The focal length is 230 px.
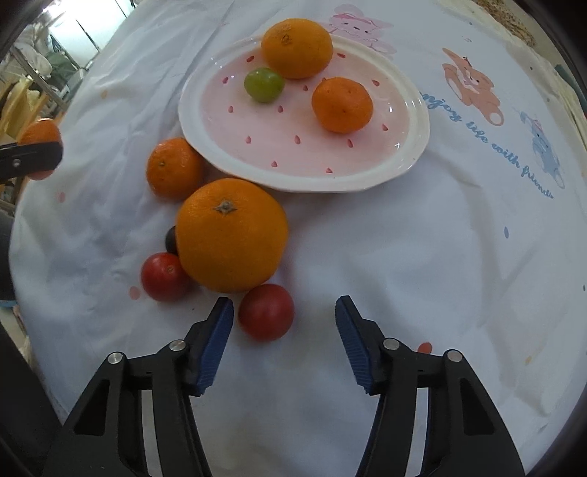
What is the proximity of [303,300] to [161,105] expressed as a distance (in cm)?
19.5

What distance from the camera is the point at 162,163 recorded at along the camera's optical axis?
122mm

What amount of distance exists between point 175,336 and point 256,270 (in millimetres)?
73

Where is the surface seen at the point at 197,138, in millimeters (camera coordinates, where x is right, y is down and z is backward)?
(-57, -69, -129)

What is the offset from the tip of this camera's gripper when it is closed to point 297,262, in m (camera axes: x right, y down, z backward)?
(0.006, -0.025, -0.004)

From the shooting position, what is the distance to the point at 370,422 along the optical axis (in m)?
0.101

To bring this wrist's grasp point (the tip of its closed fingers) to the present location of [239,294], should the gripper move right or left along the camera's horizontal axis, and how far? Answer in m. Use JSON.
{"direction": "left", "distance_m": 0.028}

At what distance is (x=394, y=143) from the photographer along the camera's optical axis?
0.140 m

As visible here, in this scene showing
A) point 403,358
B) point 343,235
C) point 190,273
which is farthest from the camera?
point 343,235

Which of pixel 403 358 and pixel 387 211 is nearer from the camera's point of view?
pixel 403 358

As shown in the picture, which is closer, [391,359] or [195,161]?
[391,359]

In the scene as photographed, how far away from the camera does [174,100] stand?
0.150 meters

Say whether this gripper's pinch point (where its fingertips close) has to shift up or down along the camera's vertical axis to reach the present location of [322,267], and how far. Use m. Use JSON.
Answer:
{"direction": "up", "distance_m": 0.023}

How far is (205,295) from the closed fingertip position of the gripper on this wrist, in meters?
0.050

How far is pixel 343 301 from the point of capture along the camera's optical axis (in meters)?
0.104

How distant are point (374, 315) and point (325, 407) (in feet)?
0.210

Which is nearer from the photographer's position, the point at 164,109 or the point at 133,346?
the point at 133,346

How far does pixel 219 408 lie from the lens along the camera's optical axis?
0.108 metres

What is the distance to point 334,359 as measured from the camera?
0.117 meters

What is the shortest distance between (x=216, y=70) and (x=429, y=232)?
21.7 cm

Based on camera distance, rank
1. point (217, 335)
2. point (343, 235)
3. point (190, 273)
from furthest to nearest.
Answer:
point (343, 235)
point (190, 273)
point (217, 335)

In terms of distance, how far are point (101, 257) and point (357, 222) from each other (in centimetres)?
18.9

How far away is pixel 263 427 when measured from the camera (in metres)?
0.104

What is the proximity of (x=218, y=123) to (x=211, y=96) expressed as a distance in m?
0.032

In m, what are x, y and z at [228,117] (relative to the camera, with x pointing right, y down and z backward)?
(-0.045, -0.101, -0.158)

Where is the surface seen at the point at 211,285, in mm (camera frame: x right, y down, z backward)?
(-37, 21, -110)

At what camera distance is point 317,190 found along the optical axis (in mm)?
117
